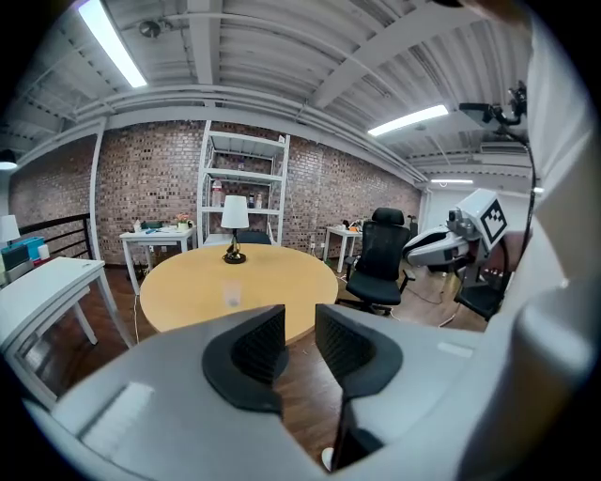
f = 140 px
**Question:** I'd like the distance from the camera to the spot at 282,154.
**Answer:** The depth is 2190 millimetres.

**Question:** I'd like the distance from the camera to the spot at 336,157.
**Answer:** The depth is 2671 millimetres.

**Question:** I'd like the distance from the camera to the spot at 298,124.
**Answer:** The depth is 2176 millimetres.

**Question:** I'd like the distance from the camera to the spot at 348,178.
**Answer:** The depth is 2907 millimetres.

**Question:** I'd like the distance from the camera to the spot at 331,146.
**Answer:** The depth is 2541 millimetres.

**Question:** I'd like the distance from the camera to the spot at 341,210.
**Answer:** The depth is 2999 millimetres.

